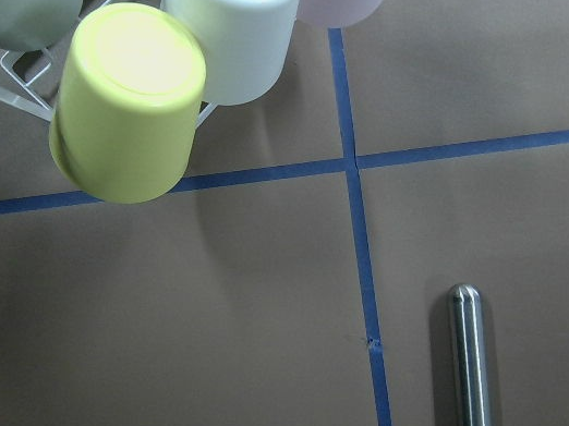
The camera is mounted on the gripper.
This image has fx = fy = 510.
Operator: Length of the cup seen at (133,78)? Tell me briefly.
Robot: About 10 centimetres.
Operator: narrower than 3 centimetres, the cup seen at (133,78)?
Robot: No
